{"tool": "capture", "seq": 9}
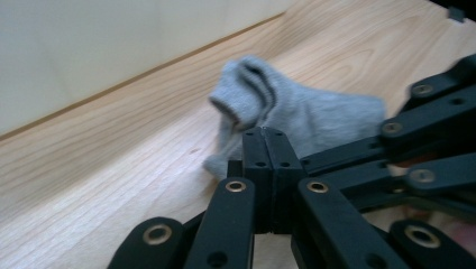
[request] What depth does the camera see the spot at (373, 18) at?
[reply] Approx. 28.8 cm
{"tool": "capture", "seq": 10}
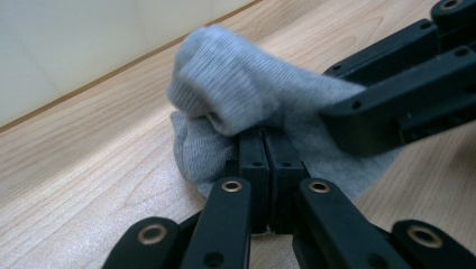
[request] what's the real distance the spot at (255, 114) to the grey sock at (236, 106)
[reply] Approx. 0.7 cm
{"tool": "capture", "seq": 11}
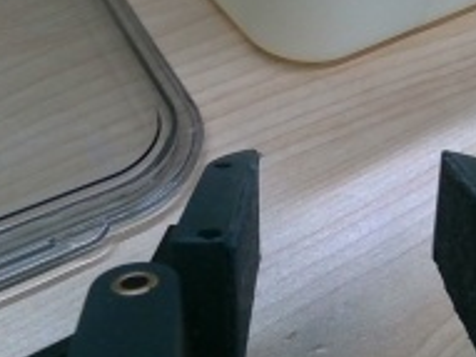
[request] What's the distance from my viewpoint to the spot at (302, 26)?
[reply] Approx. 16.2 cm
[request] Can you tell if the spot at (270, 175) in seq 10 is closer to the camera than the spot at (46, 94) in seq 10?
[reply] Yes
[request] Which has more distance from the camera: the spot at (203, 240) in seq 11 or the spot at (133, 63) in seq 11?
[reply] The spot at (133, 63) in seq 11
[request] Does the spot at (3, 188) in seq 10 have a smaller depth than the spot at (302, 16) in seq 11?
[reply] Yes
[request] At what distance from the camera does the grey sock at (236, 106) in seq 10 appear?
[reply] Approx. 8.3 cm
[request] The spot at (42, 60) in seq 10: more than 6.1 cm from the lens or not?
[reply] Yes
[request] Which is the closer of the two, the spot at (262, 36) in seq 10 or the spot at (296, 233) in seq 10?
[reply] The spot at (296, 233) in seq 10
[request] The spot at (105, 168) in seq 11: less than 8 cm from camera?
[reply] No
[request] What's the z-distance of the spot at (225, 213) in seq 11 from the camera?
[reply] Approx. 8.1 cm
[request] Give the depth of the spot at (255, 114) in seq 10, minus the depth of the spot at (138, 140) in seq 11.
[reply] -7.3 cm
